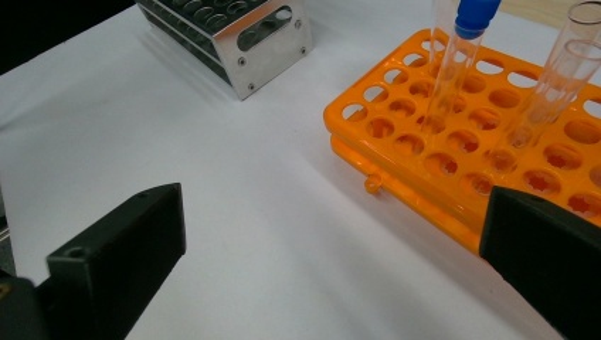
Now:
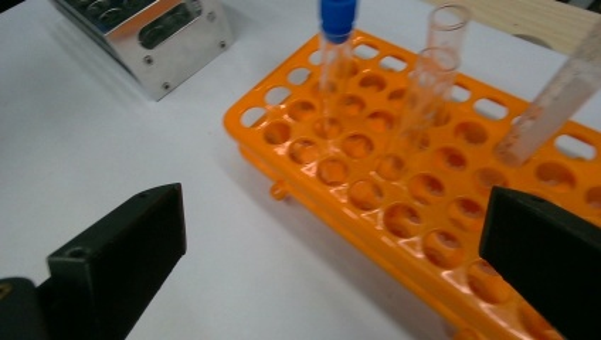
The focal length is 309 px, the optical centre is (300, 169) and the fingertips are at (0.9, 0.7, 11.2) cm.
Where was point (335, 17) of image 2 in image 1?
[475, 13]
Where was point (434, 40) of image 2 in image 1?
[574, 33]
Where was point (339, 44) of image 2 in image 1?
[470, 39]
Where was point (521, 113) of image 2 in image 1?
out of view
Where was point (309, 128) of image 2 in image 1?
[410, 124]
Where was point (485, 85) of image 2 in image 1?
[595, 88]
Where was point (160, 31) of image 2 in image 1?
[254, 36]
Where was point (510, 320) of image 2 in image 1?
out of view
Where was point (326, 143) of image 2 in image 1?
[431, 138]
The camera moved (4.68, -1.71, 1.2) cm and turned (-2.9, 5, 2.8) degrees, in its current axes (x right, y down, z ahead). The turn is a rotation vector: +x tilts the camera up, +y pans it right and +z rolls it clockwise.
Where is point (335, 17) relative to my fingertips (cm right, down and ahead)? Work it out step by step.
In image 1: (475, 13)
Lens distortion: small
Corrected for the turn = (475, 13) rotated by (2.9, -5, -2.8) degrees = (437, -7)
Parallax in x = 437 - 335 = 102 px
Pixels from centre = 437 - 300 = 137 px
Depth = (focal length · move right - pixels from centre · move ahead) / parallax = (309 · 4.68 - 137 · 1.2) / 102 = (1446.12 - 164.4) / 102 = 1281.72 / 102 = 12.6 cm
Right of the camera = (x - centre x) · depth / focal length = (335 - 300) · 12.6 / 309 = 1.4 cm
Down from the camera = (y - centre y) · depth / focal length = (17 - 169) · 12.6 / 309 = -6.2 cm
From the fingertips = (right, down, depth) - fingertips = (1.4, -6.2, 12.6) - (0.9, 0.7, 11.2) = (0.5, -6.9, 1.4) cm
Between the fingers? no
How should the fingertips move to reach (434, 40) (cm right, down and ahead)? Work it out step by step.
In image 1: (574, 33)
Lens distortion: small
Corrected for the turn = (574, 33) rotated by (2.9, -5, -2.8) degrees = (528, 12)
Parallax in x = 528 - 434 = 94 px
Pixels from centre = 528 - 300 = 228 px
Depth = (focal length · move right - pixels from centre · move ahead) / parallax = (309 · 4.68 - 228 · 1.2) / 94 = (1446.12 - 273.6) / 94 = 1172.52 / 94 = 12.5 cm
Right of the camera = (x - centre x) · depth / focal length = (434 - 300) · 12.5 / 309 = 5.4 cm
Down from the camera = (y - centre y) · depth / focal length = (40 - 169) · 12.5 / 309 = -5.2 cm
From the fingertips = (right, down, depth) - fingertips = (5.4, -5.2, 12.5) - (0.9, 0.7, 11.2) = (4.5, -5.9, 1.3) cm
Between the fingers? no
